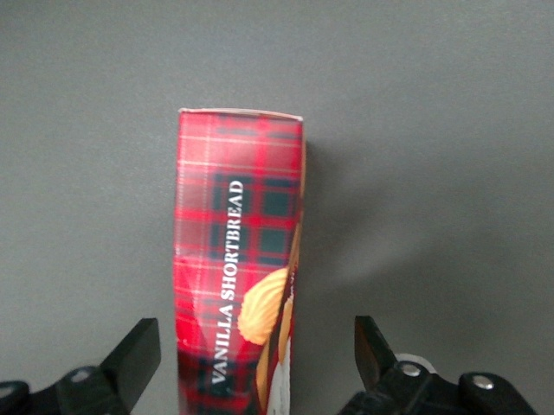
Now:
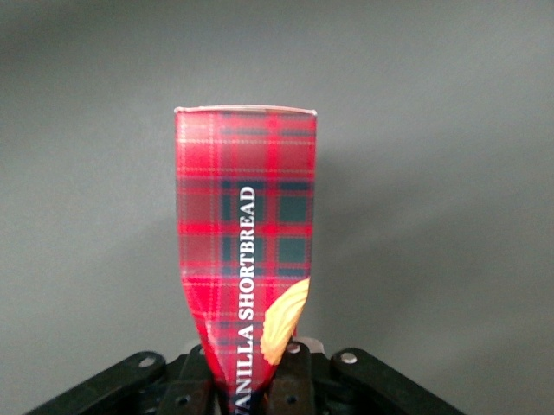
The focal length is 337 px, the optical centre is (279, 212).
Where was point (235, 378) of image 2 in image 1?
moved
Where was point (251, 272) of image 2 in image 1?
moved
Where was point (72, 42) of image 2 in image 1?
out of view
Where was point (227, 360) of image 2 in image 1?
moved
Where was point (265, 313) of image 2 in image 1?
moved
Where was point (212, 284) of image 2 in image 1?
moved
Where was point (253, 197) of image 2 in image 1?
moved
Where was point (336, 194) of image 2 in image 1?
[326, 132]
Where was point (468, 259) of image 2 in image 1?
[542, 223]
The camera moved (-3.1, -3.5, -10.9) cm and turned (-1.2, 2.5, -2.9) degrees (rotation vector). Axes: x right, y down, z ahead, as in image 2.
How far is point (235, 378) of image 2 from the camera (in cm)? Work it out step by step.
Match in image 1: it moved, so can't triangulate
Depth by eye ≈ 10.1 cm
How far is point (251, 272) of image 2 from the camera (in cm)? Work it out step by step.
Match in image 1: it moved, so can't triangulate
Depth by eye ≈ 10.0 cm
